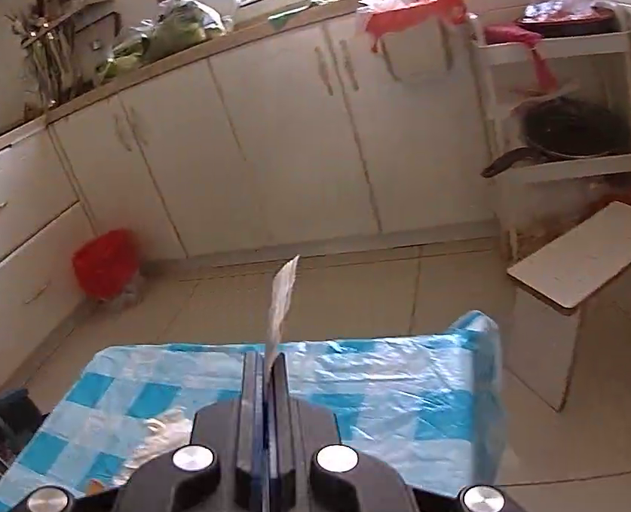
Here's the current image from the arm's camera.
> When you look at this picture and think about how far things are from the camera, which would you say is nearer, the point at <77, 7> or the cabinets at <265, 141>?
The cabinets at <265, 141> is nearer.
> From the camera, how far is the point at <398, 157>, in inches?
Roughly 51.2in.
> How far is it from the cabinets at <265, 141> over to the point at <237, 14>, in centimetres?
That's roughly 71.3cm.
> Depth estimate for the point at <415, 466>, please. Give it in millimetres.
About 347mm from the camera.
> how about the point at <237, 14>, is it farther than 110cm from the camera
Yes.
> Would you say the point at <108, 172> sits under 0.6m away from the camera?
No.
